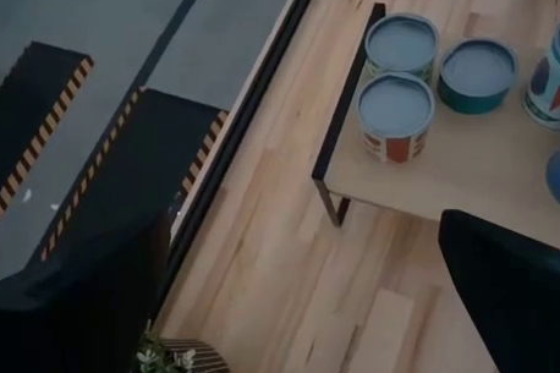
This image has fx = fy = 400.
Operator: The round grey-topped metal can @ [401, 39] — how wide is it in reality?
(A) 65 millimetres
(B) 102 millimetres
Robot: (A) 65 millimetres
